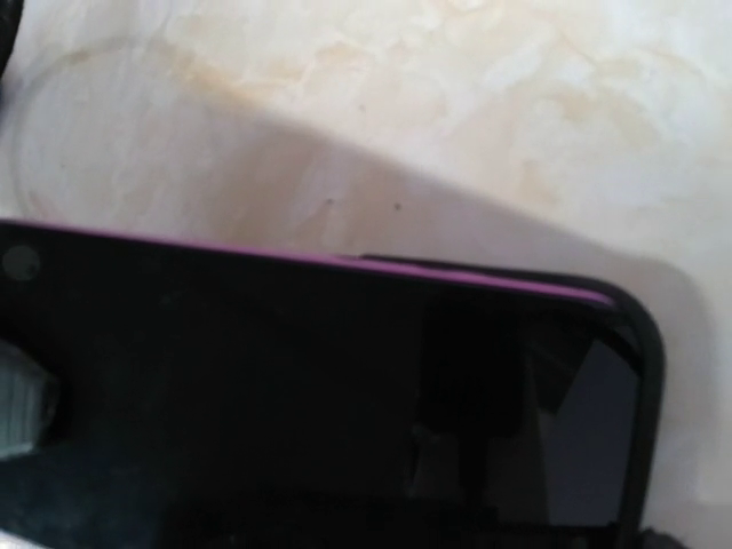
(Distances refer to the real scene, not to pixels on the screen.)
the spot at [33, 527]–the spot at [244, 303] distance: 7.2 cm
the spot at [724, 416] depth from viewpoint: 9.1 cm
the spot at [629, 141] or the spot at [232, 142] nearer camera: the spot at [629, 141]
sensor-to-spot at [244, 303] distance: 11.6 cm
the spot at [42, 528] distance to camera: 11.5 cm
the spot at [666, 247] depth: 10.0 cm
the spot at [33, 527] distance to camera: 11.5 cm
